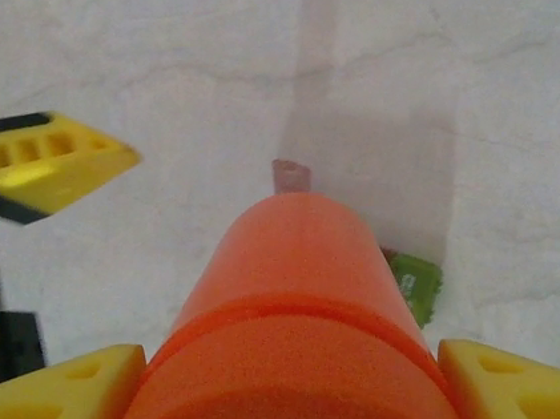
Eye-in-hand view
Tell me if the bottle at x=298, y=307 is nearer to the camera than 5 inches. True or false?
true
In this picture, how far from the camera is the surface at x=194, y=72, in inches? Roughly is fine. Number only.
17
I'm wondering how far the surface at x=470, y=76 is from the surface at x=371, y=306. In inches, please. Roughly is fine. Number only.
11
How far apart are the surface at x=117, y=95 and the bottle at x=298, y=307 in real space, point to point, in inches? Roughly is fine. Number only.
17
What is the depth value of the surface at x=371, y=306, in inches? Roughly is fine. Number only.
3
Can you tell how far the surface at x=459, y=174 is from the camera, in inches? Roughly is fine. Number only.
13
Estimate how far from the lens the surface at x=470, y=76 is. In inches, please. Roughly is fine. Number only.
13
